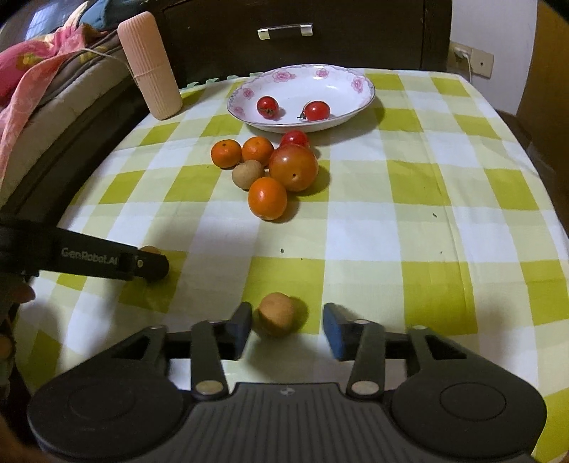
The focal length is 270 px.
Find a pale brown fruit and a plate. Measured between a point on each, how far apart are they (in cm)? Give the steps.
Pale brown fruit: at (275, 307), depth ≈ 14.2 cm
Plate: at (348, 92), depth ≈ 29.8 cm
Difference across the image ≈ 25.1 cm
Depth difference = 29.8 − 14.2 = 15.6 cm
Total distance = √(difference across the image² + depth difference²) = √(25.1² + 15.6²) = 29.6 cm
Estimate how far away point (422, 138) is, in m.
0.248
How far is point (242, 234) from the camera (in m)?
0.213
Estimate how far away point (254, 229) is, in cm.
21.4
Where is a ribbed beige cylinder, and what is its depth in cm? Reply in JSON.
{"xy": [151, 52], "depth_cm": 26.2}
